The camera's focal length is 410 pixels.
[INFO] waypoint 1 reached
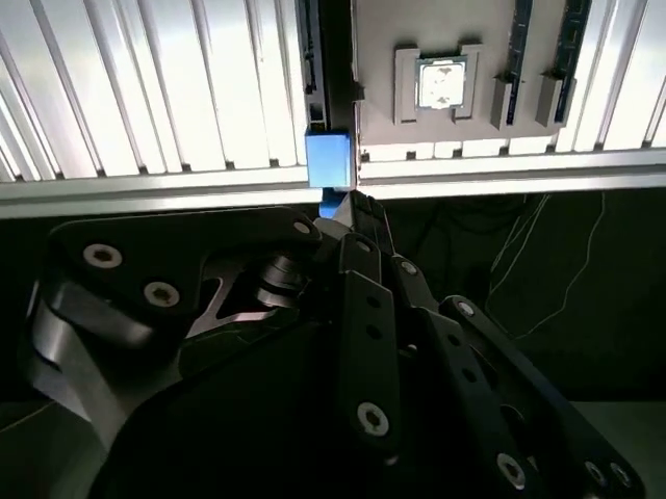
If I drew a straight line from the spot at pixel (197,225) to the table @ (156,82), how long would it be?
28.8 centimeters
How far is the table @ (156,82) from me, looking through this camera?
32.9 centimeters
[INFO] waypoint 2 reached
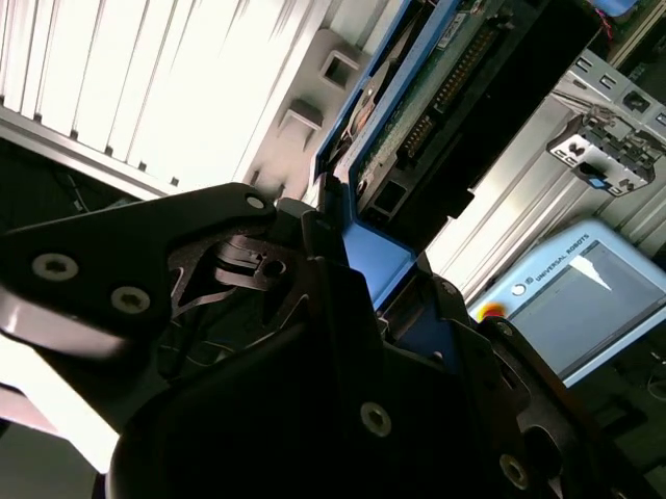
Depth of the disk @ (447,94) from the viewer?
12.1 centimeters
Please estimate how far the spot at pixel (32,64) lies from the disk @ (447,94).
48.6 centimeters
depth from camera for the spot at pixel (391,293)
13.9 centimeters
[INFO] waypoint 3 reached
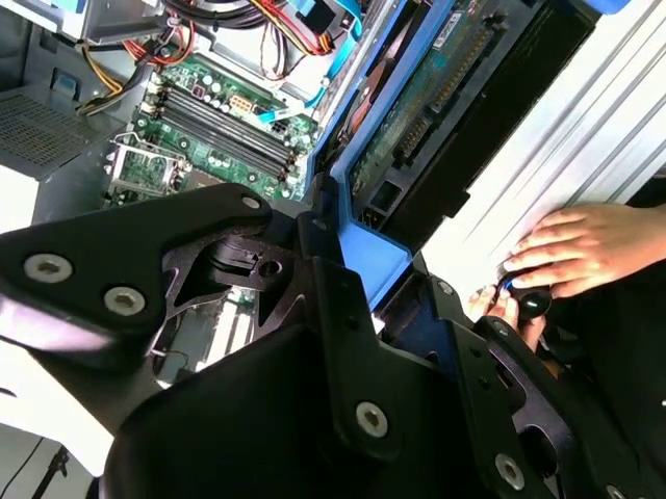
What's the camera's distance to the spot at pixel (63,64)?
38.1 centimeters
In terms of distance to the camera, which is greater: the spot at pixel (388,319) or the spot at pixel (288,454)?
The spot at pixel (388,319)
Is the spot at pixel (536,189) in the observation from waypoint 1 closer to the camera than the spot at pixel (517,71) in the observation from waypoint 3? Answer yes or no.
No
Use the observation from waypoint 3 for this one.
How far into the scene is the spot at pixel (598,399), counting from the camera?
64.7 centimeters
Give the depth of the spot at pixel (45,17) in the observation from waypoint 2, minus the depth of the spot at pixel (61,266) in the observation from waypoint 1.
33.7 centimeters
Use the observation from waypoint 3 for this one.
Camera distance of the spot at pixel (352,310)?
8.7 centimeters
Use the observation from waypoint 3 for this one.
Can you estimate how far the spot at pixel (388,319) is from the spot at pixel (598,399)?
68.9 centimeters
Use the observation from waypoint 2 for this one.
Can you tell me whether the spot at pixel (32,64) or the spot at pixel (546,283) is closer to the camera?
The spot at pixel (32,64)
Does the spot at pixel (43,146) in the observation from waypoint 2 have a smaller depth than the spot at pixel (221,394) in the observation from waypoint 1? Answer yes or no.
No
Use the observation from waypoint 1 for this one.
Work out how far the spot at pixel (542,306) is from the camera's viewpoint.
153.8 centimeters
